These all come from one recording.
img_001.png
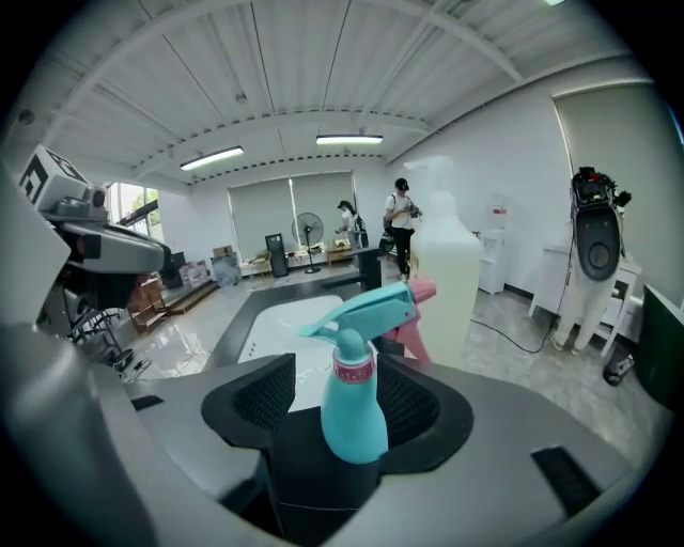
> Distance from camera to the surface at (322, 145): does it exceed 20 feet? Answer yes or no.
no
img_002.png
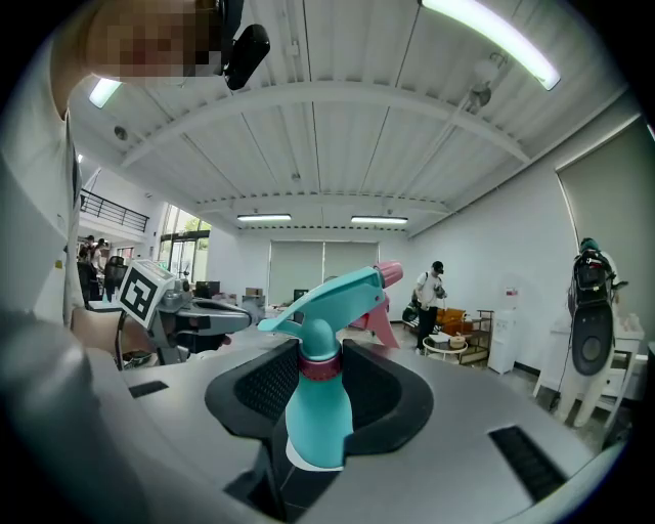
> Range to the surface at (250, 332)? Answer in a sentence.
The photo places the surface at (250, 332) at a depth of 10.5 feet.
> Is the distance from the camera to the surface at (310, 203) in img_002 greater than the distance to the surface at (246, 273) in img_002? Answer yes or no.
no
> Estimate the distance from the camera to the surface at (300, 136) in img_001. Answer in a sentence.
In camera coordinates, the surface at (300, 136) in img_001 has a depth of 8.3 feet.
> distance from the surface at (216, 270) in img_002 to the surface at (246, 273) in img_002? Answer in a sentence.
The straight-line distance between the surface at (216, 270) in img_002 and the surface at (246, 273) in img_002 is 3.8 feet.
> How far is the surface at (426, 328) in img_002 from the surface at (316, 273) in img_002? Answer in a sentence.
Going straight from the surface at (426, 328) in img_002 to the surface at (316, 273) in img_002 covers 10.6 feet.
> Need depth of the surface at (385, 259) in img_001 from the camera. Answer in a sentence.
The surface at (385, 259) in img_001 lies at roughly 14.4 feet from the camera.
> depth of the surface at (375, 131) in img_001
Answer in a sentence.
The surface at (375, 131) in img_001 lies at roughly 8.5 feet from the camera.
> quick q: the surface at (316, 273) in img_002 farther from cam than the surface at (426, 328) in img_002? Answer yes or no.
yes
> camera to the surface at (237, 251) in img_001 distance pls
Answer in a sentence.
The scene depth at the surface at (237, 251) in img_001 is 13.0 feet.
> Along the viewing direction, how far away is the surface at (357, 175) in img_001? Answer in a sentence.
The surface at (357, 175) in img_001 is at a depth of 13.4 feet.
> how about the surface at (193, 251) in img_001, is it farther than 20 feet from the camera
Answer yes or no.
no
